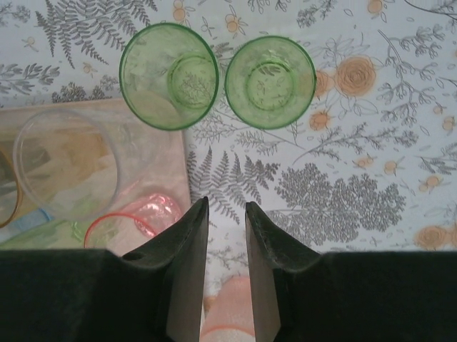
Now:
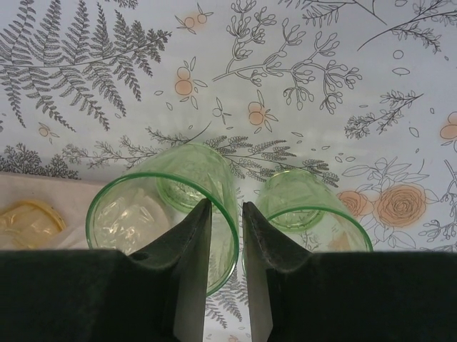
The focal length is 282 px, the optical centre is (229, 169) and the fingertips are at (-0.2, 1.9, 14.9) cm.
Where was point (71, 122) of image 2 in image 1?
[105, 58]
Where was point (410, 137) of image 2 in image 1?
[347, 17]
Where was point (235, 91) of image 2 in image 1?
[215, 9]
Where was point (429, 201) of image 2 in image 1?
[376, 68]
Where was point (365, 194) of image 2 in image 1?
[325, 71]
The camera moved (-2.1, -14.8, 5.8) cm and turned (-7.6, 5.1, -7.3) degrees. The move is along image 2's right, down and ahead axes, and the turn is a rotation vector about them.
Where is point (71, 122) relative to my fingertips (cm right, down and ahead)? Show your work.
Match in image 1: (105, 58)
Lens distortion: small
Corrected for the turn = (105, 58) rotated by (7.6, -5.1, 7.3) degrees = (83, -13)
Shift in y = -13 - 122 = -135 px
Pixels from centre = -13 - 169 = -182 px
Depth = (focal length · move down - pixels from centre · move ahead) / shift = (282 · (-14.8) - (-182) · 5.8) / (-135) = (-4173.6 - (-1055.6)) / (-135) = -3118 / (-135) = 23.1 cm
Right of the camera ≈ -13.2 cm
Down from the camera ≈ -3.9 cm
Offset = (right, down, depth) - fingertips = (-13.2, -3.9, 23.1) - (-0.2, 1.9, 14.9) = (-13.0, -5.8, 8.2) cm
Between the fingers? no
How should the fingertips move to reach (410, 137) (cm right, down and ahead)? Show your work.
Match in image 1: (347, 17)
Lens distortion: small
Corrected for the turn = (347, 17) rotated by (7.6, -5.1, 7.3) degrees = (348, -12)
Shift in y = -12 - 137 = -149 px
Pixels from centre = -12 - 169 = -181 px
Depth = (focal length · move down - pixels from centre · move ahead) / shift = (282 · (-14.8) - (-181) · 5.8) / (-149) = (-4173.6 - (-1049.8)) / (-149) = -3123.8 / (-149) = 21.0 cm
Right of the camera ≈ 13.7 cm
Down from the camera ≈ -2.4 cm
Offset = (right, down, depth) - fingertips = (13.7, -2.4, 21.0) - (-0.2, 1.9, 14.9) = (13.9, -4.3, 6.1) cm
Between the fingers? no
